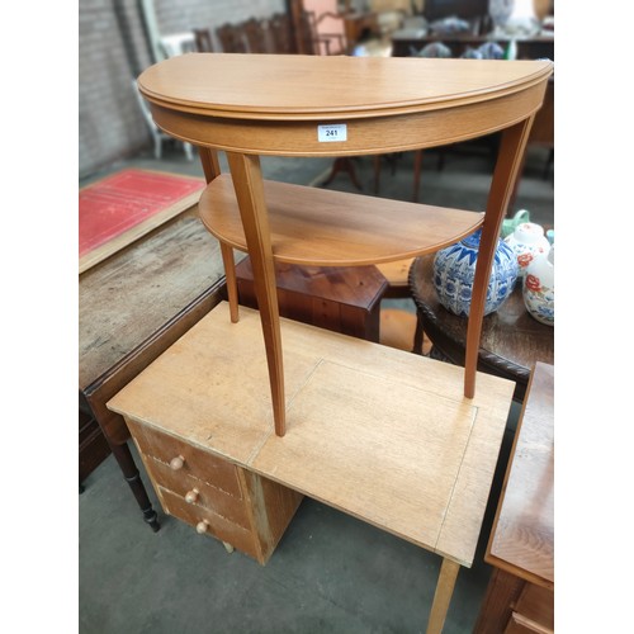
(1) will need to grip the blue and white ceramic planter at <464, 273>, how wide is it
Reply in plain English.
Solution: Around 22 cm, I'd say.
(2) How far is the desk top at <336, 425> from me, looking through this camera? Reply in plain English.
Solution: It's roughly 141 cm from the lens.
